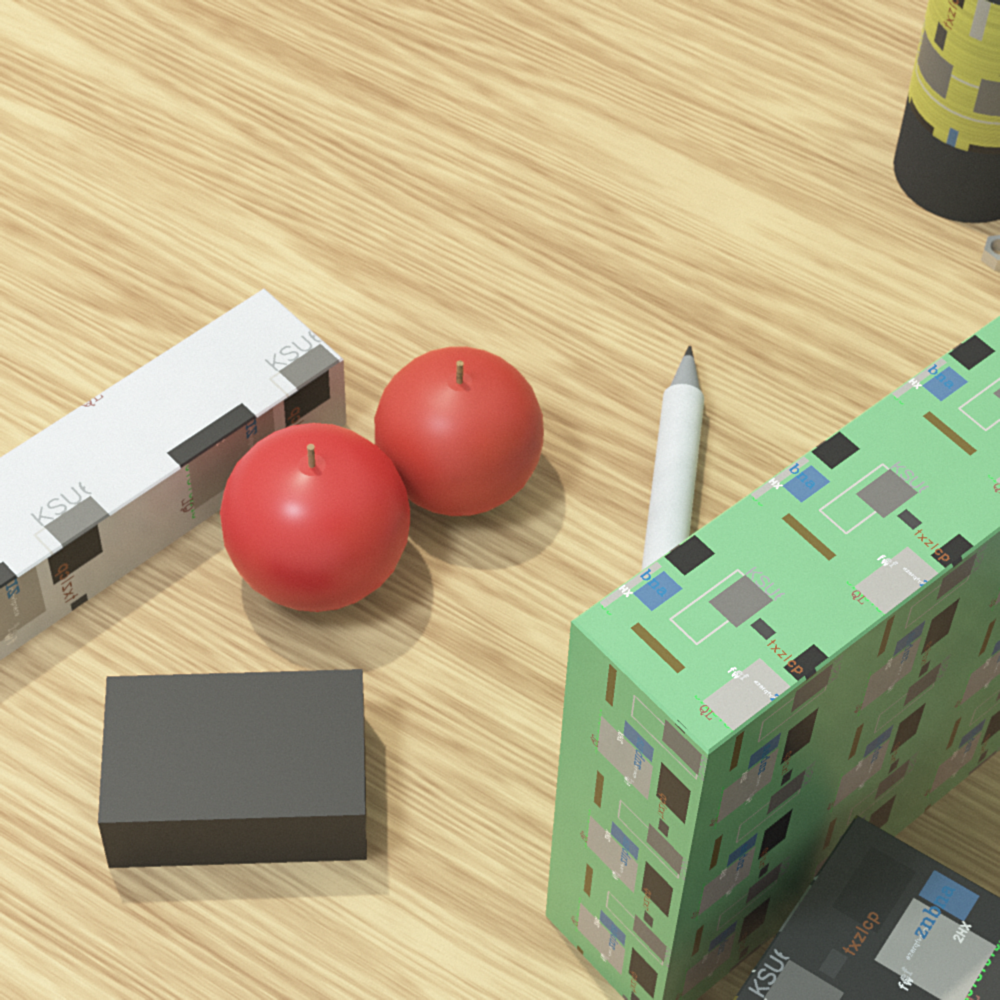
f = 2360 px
**The marker near (675, 462) and the spot at (818, 532): distance?
A. 402 mm
B. 220 mm**
B

**From the camera's viewpoint, is the spot at (305, 347) closer in than the spot at (957, 944)?
A. Yes
B. No**
B

**How far is the spot at (94, 551) from where the picture was taken?
A. 829 mm
B. 466 mm
C. 262 mm
D. 148 mm**
A

**I'm checking: the spot at (132, 685) further than 1000 mm from the camera?
A. No
B. Yes**
A

**Give the depth of the marker near (675, 462) relative to the camera.
A. 870 mm
B. 452 mm**
A

**Measure how far the block near (233, 768) and the spot at (132, 685) are from each other.
A. 48 mm
B. 103 mm**
A

**Looking at this photo, what's the depth of the block near (233, 768)?
A. 771 mm
B. 1612 mm
C. 3369 mm
D. 369 mm**
A

**distance from the spot at (103, 797) to the spot at (957, 944)?
A. 164 mm
B. 274 mm**
B

